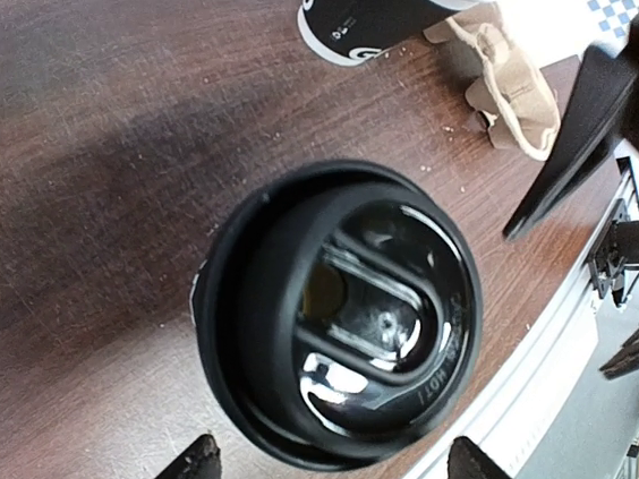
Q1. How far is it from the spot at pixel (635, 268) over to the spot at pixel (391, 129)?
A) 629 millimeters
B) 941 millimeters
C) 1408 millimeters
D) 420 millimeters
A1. D

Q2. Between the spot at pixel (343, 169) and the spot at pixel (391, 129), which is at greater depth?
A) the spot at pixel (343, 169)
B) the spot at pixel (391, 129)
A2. B

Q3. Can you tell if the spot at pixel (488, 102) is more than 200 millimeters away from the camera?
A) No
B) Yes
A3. B

